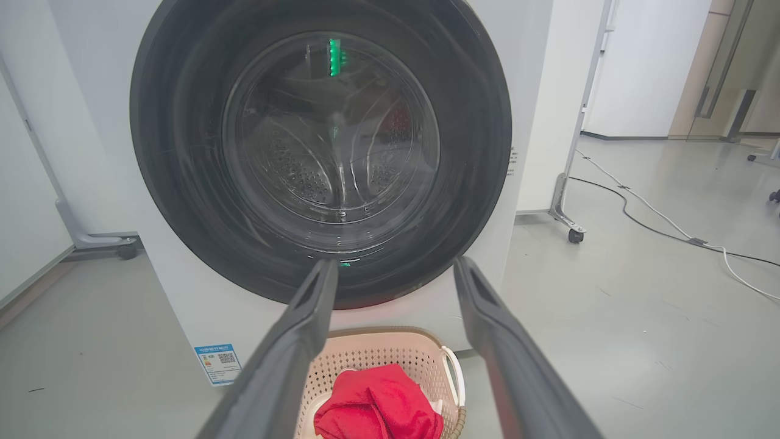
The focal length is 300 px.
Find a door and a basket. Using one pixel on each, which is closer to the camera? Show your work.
Door: pixel (329, 141), depth ≈ 41.7 cm
Basket: pixel (378, 342), depth ≈ 50.8 cm
Depths: 41.7 < 50.8
Closer: door
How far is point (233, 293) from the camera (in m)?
0.442
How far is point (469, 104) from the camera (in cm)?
35.6
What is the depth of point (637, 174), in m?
1.749
